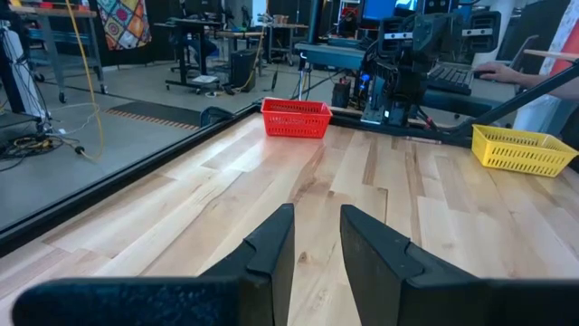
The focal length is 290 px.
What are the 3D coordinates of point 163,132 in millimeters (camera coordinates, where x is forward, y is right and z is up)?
(2820, -1243, 319)

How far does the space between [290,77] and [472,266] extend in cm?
503.9

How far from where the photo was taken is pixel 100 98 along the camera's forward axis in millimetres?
3626

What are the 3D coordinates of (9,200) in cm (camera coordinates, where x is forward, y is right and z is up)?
(172.1, -167.6, -20.6)

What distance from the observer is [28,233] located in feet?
1.010

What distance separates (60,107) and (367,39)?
357.5cm

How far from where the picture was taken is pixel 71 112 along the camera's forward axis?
310.5 centimetres

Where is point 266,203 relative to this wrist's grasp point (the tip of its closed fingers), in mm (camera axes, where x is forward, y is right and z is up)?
(299, -46, -33)

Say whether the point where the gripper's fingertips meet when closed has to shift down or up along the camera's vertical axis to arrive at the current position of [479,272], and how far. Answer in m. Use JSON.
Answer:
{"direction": "down", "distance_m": 0.096}

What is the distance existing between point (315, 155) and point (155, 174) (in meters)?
0.284

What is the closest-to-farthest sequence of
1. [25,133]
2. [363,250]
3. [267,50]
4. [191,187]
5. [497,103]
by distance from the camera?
[363,250]
[191,187]
[497,103]
[25,133]
[267,50]

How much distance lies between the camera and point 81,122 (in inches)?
114.24

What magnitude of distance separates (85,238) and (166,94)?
13.064ft

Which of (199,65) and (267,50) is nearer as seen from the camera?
(199,65)

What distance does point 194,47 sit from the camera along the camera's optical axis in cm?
418.4

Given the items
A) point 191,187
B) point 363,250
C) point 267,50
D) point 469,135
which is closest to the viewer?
point 363,250

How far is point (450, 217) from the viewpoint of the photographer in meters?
0.408

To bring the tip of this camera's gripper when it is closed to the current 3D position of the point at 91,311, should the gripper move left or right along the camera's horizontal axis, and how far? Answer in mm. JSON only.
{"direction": "left", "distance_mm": 35}

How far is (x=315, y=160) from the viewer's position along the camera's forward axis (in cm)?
54.6

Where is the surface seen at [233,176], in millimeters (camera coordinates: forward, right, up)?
(473, -94, -17)

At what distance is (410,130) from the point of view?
69.0cm

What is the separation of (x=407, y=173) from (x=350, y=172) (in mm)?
106

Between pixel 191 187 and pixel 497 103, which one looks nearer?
pixel 191 187

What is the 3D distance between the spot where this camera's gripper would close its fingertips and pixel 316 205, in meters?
0.306

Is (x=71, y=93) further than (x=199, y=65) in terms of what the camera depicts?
No

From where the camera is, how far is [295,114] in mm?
619

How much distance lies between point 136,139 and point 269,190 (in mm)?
2594
